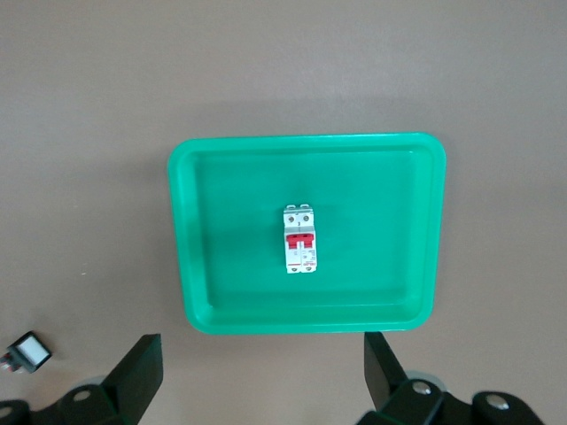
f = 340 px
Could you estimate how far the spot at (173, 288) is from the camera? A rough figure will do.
Roughly 0.48 metres
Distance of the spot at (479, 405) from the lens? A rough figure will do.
Roughly 0.09 metres
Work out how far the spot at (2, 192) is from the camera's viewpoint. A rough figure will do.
Roughly 0.45 metres
